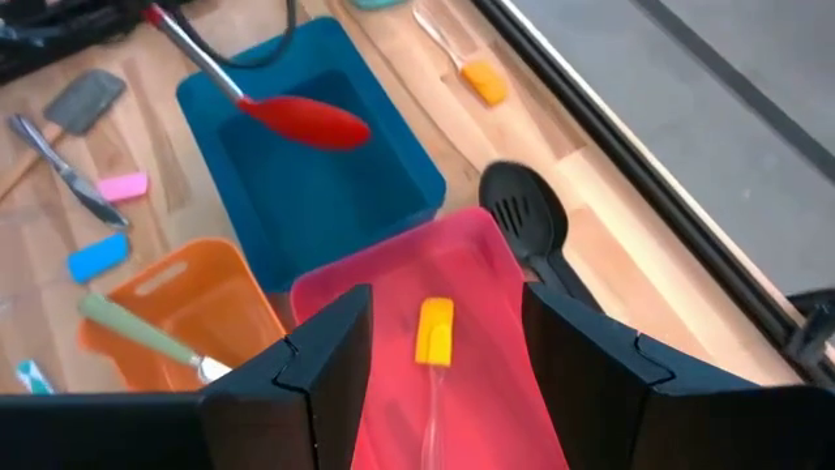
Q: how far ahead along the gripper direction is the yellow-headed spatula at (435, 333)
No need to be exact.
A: ~23 cm
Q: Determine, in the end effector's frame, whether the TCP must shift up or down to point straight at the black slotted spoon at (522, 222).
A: Down
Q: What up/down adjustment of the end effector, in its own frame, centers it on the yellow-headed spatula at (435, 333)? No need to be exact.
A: Down: 17 cm
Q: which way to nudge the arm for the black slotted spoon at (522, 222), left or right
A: Right
